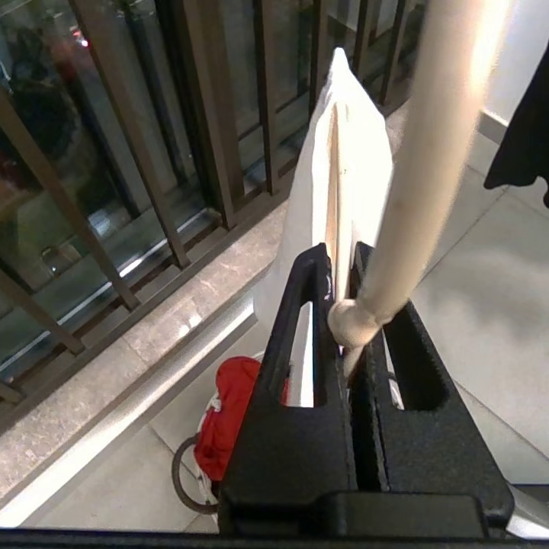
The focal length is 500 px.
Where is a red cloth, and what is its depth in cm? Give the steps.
Pixel: (239, 368)
Endpoints: (206, 474), (242, 356)
Span in the image = √((242 - 206)² + (474 - 356)²) = 123 px
Physical span ≈ 20.6 cm
Depth = focal length · physical span / span in the image = 500 · 20.6 / 123 = 83.7 cm
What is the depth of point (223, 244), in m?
1.101
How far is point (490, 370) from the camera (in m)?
1.278
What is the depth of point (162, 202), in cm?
90.0
